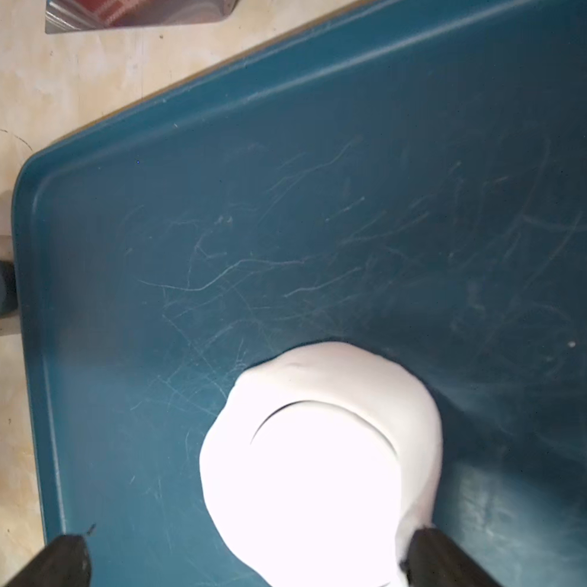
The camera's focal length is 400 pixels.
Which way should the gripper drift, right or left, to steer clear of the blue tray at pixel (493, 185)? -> left
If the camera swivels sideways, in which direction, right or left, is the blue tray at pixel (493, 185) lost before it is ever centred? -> left
